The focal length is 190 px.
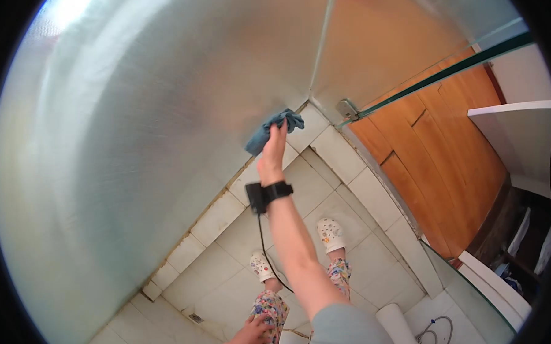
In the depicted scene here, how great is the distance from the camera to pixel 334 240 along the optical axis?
731 millimetres

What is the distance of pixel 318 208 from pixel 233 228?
40.2 cm

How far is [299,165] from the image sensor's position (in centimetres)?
76.1

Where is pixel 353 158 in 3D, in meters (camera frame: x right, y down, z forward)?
(0.296, -0.053, 0.670)

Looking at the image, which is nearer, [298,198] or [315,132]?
[315,132]

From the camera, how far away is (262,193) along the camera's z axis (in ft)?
1.329

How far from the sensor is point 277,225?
390mm

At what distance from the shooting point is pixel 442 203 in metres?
0.749

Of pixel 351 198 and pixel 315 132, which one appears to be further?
pixel 351 198

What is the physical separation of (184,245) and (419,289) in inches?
57.10

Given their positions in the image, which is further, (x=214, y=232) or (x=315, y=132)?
(x=214, y=232)

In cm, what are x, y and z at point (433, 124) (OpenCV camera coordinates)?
(82.6, -25.1, 70.1)

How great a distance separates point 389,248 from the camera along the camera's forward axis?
76.1 cm

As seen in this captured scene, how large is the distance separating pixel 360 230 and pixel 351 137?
1.418 ft

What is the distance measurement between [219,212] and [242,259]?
295 millimetres

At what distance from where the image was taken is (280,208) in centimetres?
39.1

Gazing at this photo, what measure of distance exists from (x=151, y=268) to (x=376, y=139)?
4.421 ft

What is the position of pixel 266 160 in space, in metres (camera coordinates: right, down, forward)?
(-0.021, -0.026, 0.417)

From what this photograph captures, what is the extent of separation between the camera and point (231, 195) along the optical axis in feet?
2.445

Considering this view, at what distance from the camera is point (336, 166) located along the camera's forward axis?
2.280 ft

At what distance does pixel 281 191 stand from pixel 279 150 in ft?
0.311
